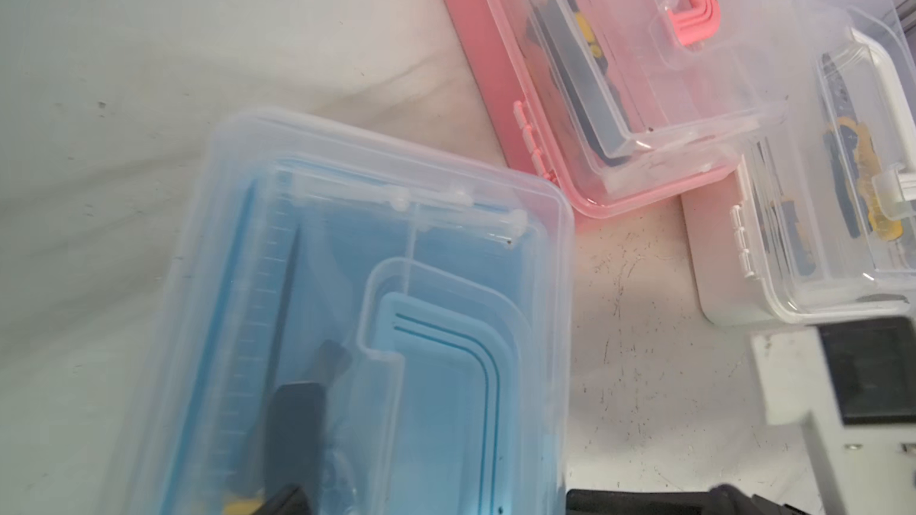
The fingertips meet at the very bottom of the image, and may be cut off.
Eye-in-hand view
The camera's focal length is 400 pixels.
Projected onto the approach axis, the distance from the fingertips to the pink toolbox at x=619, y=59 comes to 21 cm.
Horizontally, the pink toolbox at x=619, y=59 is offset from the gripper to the right.
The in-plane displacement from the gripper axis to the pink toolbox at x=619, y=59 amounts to 6 cm to the right and 9 cm up.
